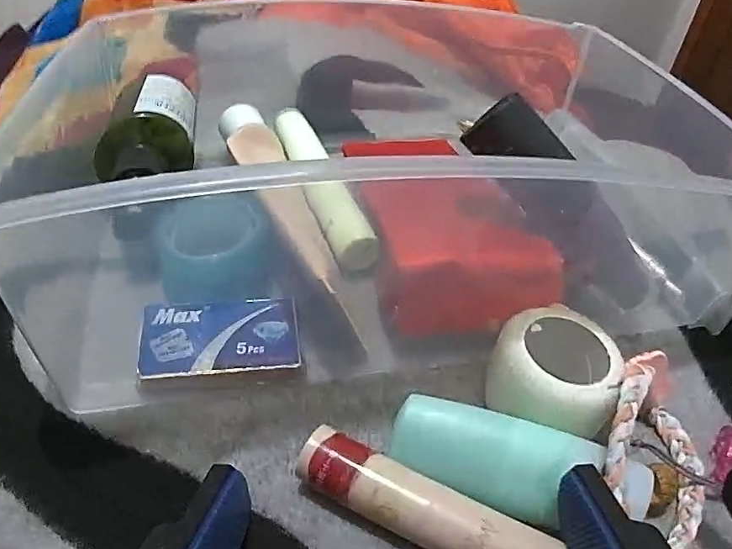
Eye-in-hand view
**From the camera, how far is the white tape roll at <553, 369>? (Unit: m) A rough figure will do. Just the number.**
0.13

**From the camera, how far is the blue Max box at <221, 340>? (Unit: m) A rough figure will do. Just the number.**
0.12

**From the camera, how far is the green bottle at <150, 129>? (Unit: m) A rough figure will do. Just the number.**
0.16

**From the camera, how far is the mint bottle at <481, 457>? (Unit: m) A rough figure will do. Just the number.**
0.12

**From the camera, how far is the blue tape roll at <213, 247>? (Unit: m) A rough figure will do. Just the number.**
0.10

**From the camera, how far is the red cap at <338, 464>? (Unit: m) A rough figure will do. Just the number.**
0.12

